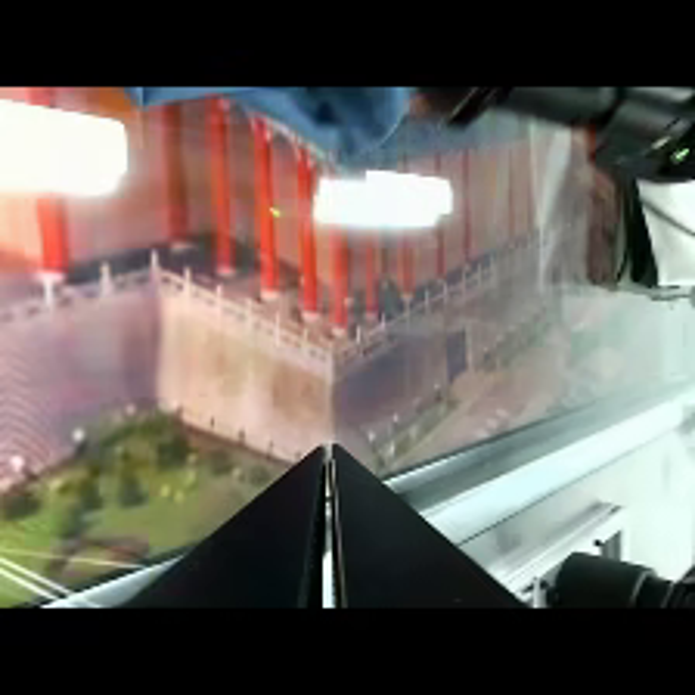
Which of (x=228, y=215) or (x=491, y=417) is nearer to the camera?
(x=228, y=215)

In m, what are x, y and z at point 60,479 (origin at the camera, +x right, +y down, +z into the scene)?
(-0.125, 0.057, 0.353)

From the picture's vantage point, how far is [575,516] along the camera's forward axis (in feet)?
2.631

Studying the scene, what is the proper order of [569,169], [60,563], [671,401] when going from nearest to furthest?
[60,563] → [569,169] → [671,401]

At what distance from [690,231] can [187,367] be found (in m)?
0.629

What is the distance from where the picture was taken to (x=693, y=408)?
3.537ft

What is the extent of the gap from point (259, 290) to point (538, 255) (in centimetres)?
35.7

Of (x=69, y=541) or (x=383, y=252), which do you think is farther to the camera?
(x=383, y=252)

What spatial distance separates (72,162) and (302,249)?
0.157 meters

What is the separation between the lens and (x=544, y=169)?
2.284 feet

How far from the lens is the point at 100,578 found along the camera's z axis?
1.223 ft

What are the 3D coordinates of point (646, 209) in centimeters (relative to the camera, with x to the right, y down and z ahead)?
(33.9, -15.8, 78.2)

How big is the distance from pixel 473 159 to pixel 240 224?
0.849 ft

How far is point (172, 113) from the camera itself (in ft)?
1.267

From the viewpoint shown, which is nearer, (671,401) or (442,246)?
(442,246)

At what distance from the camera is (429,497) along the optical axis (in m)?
0.577

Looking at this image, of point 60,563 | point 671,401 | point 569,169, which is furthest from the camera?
point 671,401

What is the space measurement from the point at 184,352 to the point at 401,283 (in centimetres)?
19.9

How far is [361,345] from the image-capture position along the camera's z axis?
513 mm

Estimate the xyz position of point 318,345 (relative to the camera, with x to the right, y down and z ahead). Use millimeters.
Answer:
(-4, -9, 480)

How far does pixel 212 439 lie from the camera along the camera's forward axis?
420mm

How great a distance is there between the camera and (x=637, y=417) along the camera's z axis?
905 mm

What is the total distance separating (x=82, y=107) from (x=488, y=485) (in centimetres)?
43.9
